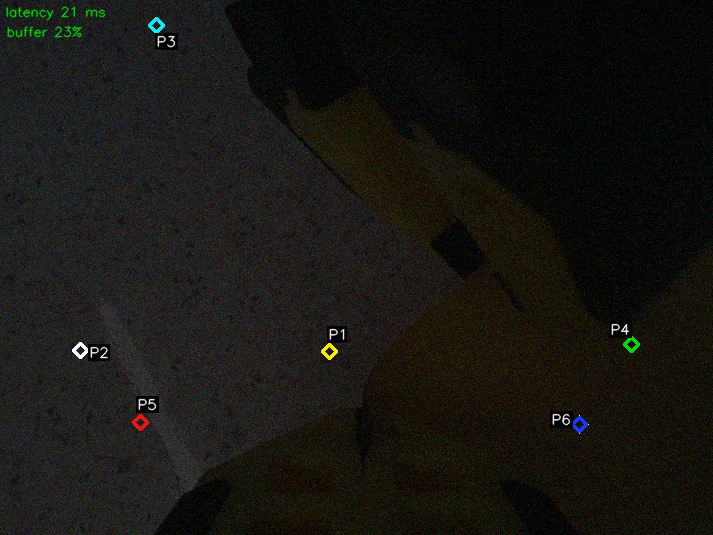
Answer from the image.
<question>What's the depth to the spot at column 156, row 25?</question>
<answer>About 166 mm.</answer>
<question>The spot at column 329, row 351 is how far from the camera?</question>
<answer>About 137 mm.</answer>
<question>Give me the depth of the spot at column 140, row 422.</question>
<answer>About 133 mm.</answer>
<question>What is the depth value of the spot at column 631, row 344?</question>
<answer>About 124 mm.</answer>
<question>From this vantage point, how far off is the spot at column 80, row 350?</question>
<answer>About 138 mm.</answer>
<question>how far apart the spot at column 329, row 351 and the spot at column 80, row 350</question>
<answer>About 79 mm.</answer>
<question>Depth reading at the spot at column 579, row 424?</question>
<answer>About 121 mm.</answer>
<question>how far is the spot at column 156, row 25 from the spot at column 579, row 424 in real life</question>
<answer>About 201 mm.</answer>
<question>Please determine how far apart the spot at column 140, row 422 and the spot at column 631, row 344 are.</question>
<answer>About 147 mm.</answer>
